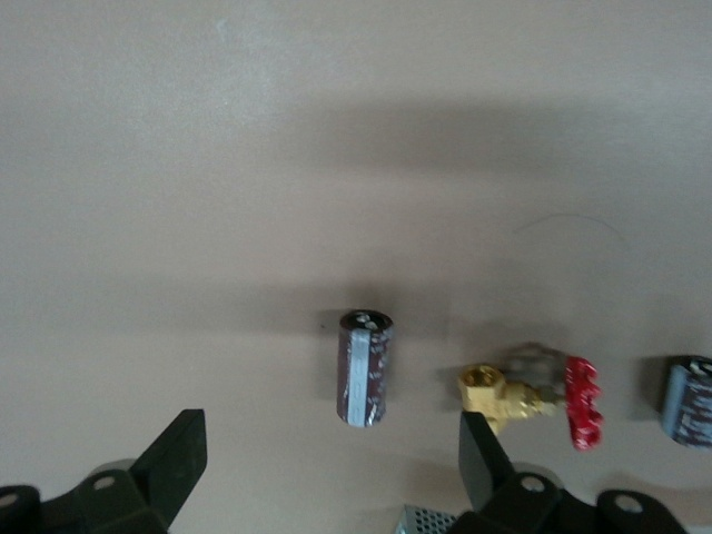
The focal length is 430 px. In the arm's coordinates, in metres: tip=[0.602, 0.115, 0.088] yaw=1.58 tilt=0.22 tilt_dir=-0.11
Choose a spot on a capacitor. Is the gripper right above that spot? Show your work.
Capacitor: pixel (364, 328)
Spot straight below the gripper: (343, 344)
Gap right in the picture ≈ 0.011 m
Gap up in the picture ≈ 0.009 m
Picture right, in the arm's axes = (cos(yaw), sin(yaw)) = (cos(1.58), sin(1.58)) = (-0.009, 1.000)
Picture up, in the arm's axes = (-sin(yaw), cos(yaw)) = (-1.000, -0.009)
Move = gap right · picture right + gap up · picture up = 0.011 · (-0.009, 1.000) + 0.009 · (-1.000, -0.009) = (-0.009, 0.011) m
New position = tip + move = (0.602, 0.115) + (-0.009, 0.011) = (0.593, 0.126) m
Distance to move = √((-0.009)² + 0.011²) = 0.014 m
Lined up (within 0.02 m)? 0.014 < 0.02, so yes
